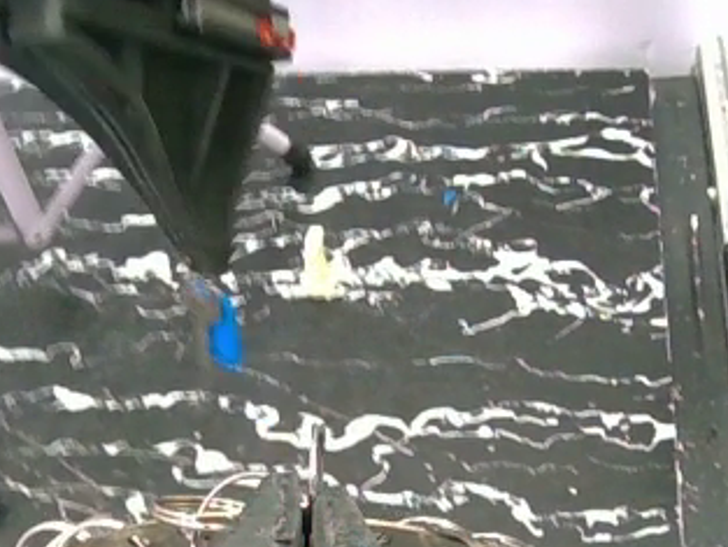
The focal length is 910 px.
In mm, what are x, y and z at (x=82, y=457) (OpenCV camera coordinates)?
(-166, 108, 520)

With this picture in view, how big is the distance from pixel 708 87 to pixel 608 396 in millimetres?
335

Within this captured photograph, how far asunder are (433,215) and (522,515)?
0.257m

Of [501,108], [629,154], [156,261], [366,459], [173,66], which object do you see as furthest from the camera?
[501,108]

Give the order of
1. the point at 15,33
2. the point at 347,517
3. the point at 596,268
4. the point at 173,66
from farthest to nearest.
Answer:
the point at 596,268 > the point at 173,66 > the point at 15,33 > the point at 347,517

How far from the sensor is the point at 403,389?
0.537 meters

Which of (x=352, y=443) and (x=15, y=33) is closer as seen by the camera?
(x=15, y=33)

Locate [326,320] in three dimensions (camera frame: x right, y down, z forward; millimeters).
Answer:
(-24, 31, 589)

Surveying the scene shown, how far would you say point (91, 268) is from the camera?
650 millimetres

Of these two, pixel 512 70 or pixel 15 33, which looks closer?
pixel 15 33

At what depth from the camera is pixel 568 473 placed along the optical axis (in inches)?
19.02

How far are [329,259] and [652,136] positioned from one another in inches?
10.52

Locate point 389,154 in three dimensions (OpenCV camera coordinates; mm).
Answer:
(19, -89, 721)

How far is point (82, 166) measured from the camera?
0.609 metres

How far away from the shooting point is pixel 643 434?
0.497 m

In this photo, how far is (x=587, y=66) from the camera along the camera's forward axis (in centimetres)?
79.2

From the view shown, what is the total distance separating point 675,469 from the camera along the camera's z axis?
0.481 metres

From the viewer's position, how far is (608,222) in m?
0.636

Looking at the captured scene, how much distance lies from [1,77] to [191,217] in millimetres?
635

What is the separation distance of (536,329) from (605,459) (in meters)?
0.104

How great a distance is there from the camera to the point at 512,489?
47.8cm

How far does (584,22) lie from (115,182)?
0.407m
